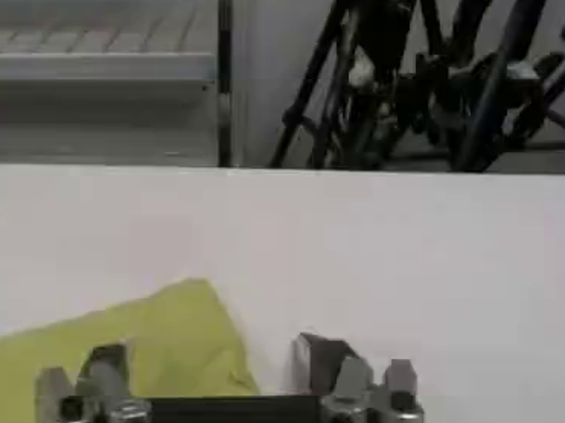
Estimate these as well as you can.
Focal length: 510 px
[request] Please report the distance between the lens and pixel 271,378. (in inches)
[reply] 8.3 in
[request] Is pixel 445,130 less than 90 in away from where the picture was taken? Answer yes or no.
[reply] yes
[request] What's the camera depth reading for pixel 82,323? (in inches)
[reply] 8.7 in
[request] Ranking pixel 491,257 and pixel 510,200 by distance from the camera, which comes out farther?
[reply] pixel 510,200
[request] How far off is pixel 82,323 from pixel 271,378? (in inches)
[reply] 3.6 in
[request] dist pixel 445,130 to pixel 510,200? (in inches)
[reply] 26.5 in
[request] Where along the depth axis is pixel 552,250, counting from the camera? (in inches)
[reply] 11.9 in
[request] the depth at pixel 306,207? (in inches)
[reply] 12.7 in
